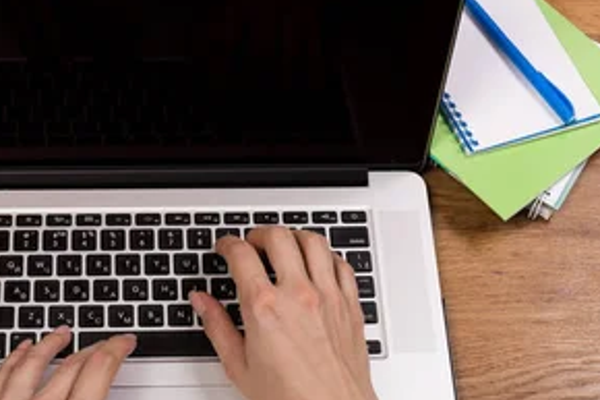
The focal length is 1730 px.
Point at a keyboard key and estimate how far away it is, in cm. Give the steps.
Location: (158, 343)
Edge pixels: (79, 340), (214, 349)
Apparent size = sqrt((214 - 79)^2 + (349 - 340)^2) = 135 px
Physical size: about 8.2 cm
Distance from the camera = focal length * physical size / apparent size = 1730 * 8.2 / 135 = 105.1 cm
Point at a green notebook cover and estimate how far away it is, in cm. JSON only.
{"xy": [555, 150], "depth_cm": 113.3}
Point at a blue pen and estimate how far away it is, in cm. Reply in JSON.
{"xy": [522, 61], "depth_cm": 115.6}
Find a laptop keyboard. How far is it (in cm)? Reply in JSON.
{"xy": [116, 276], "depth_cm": 107.2}
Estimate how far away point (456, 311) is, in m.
1.09
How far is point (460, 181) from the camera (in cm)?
112.7
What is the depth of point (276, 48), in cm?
104.3
